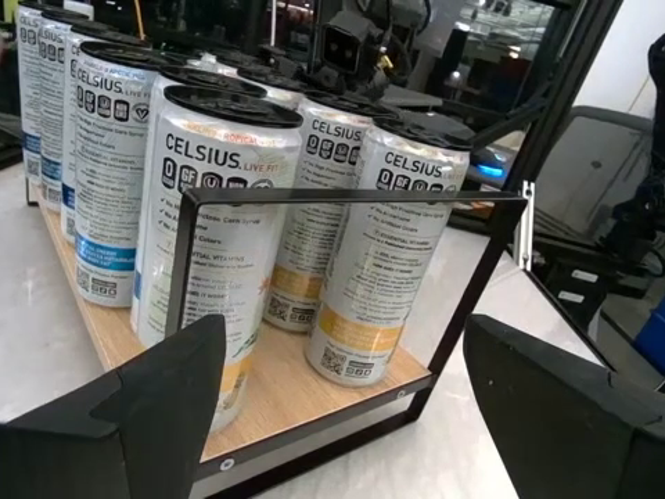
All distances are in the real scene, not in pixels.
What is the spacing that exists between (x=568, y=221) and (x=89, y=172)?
112.2 centimetres

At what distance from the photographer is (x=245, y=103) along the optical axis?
7.06 inches

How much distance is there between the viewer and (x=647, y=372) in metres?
2.255

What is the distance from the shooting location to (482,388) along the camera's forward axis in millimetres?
98

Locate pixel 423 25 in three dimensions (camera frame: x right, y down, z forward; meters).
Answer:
(0.099, -0.248, 0.505)

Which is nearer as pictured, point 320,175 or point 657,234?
point 320,175

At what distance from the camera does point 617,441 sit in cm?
6.3

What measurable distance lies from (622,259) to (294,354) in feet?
2.500

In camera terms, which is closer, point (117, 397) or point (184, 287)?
point (117, 397)

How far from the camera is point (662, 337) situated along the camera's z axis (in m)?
2.329

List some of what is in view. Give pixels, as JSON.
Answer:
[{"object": "cans", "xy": [227, 214]}]

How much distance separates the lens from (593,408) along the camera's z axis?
0.219 feet

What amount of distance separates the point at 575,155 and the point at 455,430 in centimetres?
121.3

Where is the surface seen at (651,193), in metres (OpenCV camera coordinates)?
(0.531, -0.093, 0.783)

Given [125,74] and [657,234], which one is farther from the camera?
[657,234]

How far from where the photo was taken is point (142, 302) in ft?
0.695

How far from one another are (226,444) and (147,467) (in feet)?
0.549

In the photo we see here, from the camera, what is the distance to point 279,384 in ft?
0.869
